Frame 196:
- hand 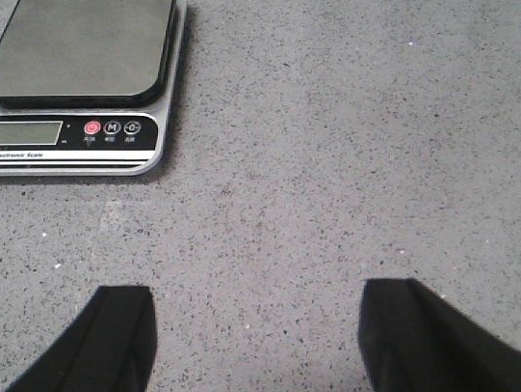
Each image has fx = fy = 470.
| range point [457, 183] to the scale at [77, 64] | 0.290 m |
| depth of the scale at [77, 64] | 0.357 m |
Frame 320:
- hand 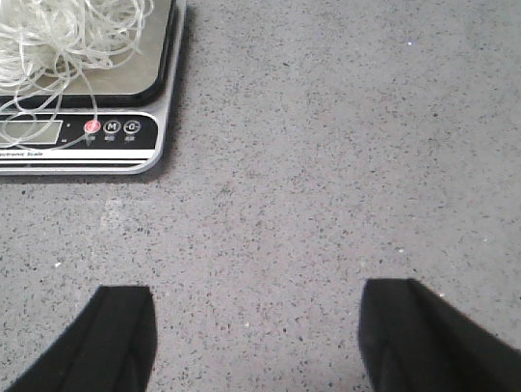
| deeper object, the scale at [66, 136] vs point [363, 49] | point [363, 49] |
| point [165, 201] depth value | 0.330 m |
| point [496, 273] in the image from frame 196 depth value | 0.294 m |
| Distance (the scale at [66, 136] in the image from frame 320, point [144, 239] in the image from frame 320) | 0.097 m |
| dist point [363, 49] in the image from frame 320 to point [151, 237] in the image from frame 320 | 0.240 m |
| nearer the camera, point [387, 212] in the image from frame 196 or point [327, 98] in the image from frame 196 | point [387, 212] in the image from frame 196 |
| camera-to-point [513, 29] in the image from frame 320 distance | 0.414 m |
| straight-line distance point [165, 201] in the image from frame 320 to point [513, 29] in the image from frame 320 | 0.330 m |
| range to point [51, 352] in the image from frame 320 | 0.082 m |
